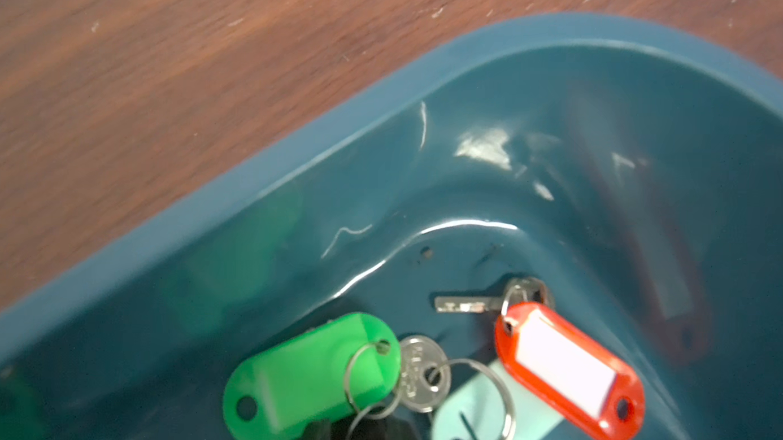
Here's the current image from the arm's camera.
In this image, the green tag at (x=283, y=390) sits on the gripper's left.
